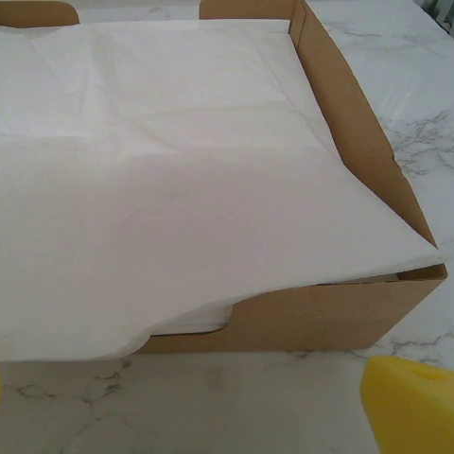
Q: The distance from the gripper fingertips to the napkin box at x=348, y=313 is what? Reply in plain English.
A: Straight-line range from the fingertips to the napkin box at x=348, y=313: 65 mm.
